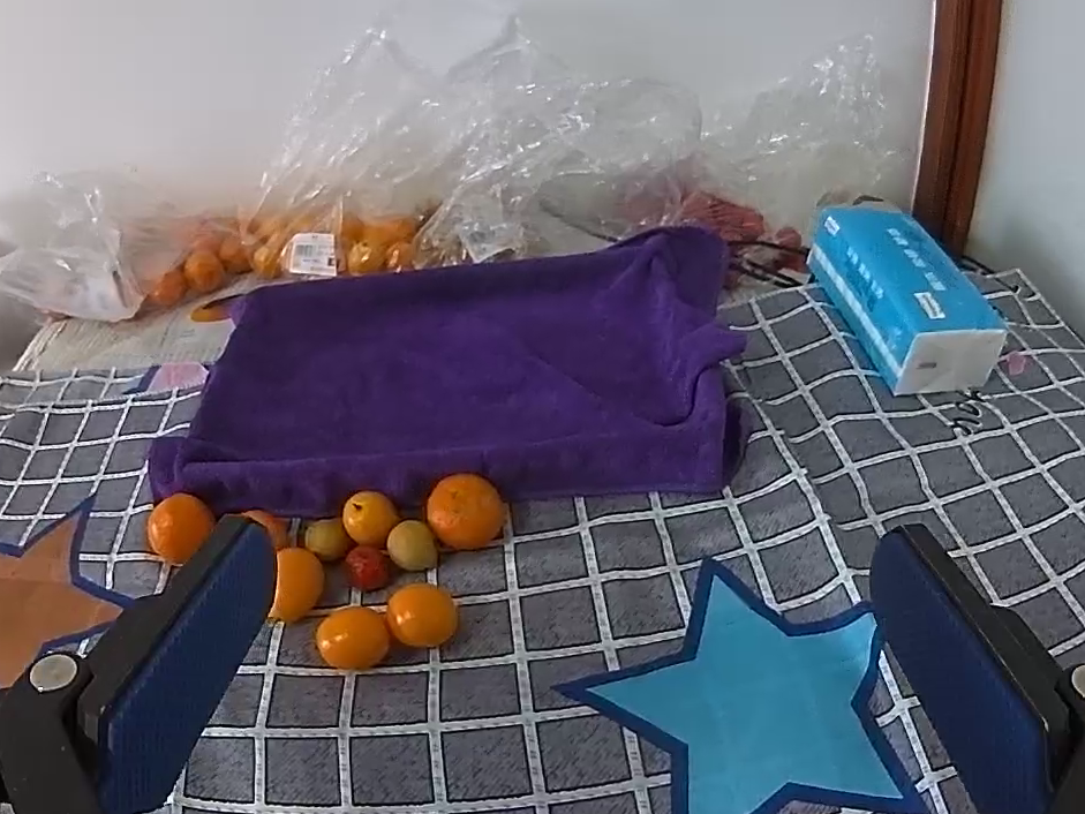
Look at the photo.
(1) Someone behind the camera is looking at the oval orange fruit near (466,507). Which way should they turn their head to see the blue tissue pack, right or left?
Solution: Right
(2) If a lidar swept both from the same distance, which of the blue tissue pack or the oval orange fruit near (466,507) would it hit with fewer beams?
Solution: The oval orange fruit
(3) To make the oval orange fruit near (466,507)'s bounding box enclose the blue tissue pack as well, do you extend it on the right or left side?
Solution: Right
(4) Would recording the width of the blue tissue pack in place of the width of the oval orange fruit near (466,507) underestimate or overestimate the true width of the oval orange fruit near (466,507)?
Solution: Overestimate
